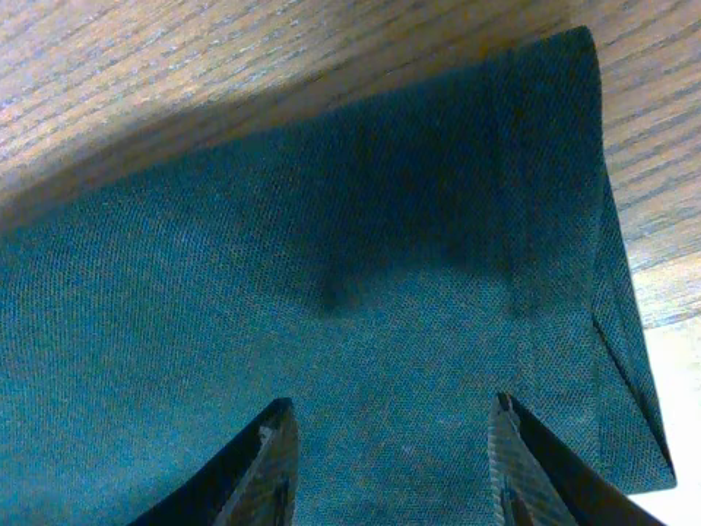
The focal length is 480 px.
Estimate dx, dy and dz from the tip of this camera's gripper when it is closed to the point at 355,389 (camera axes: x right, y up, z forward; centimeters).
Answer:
(-0.6, -0.3, 4.7)

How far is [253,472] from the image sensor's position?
7.2 cm

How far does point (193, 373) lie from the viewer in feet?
0.477

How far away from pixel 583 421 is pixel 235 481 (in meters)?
0.104

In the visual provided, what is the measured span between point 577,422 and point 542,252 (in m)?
0.054

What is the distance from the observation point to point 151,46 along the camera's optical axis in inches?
4.75

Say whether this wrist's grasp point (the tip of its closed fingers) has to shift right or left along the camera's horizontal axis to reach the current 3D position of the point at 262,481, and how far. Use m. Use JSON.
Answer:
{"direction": "left", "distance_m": 0.022}

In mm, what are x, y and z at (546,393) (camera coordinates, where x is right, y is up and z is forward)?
(55, -37, 129)

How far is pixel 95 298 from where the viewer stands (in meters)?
0.138

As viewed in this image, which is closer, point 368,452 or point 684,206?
point 684,206

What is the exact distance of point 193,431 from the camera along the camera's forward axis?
158 millimetres

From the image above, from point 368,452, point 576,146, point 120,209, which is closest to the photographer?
point 576,146

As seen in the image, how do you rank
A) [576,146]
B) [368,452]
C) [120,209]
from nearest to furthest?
[576,146] < [120,209] < [368,452]

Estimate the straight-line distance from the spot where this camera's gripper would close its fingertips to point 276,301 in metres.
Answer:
0.051

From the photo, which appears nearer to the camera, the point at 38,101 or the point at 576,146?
the point at 576,146

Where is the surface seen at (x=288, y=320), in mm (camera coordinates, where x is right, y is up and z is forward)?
(-17, -16, 133)

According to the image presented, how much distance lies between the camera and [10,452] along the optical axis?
17.3 cm

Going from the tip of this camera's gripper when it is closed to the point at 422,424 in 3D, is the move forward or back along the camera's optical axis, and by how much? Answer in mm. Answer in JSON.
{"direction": "forward", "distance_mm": 48}

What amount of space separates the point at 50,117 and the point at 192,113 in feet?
0.136

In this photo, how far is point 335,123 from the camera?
114 mm

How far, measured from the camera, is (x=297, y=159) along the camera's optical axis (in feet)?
0.381

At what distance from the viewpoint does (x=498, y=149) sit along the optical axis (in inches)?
4.13

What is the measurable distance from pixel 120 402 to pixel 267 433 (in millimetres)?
94

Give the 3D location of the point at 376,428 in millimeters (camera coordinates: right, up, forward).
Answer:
(8, -51, 146)

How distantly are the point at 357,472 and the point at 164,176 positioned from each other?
4.23 inches

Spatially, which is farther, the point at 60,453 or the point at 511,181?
the point at 60,453

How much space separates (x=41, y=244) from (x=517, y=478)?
13.2 centimetres
